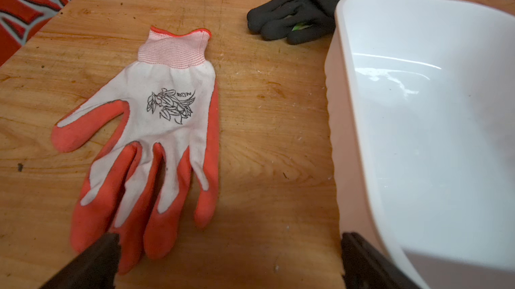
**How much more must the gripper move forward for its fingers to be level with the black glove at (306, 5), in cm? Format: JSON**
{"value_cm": 25}

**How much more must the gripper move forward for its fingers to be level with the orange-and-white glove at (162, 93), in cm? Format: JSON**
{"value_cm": 12}

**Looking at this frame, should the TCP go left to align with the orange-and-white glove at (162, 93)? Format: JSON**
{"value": true}

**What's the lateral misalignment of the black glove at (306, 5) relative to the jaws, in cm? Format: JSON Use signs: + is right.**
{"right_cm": 10}

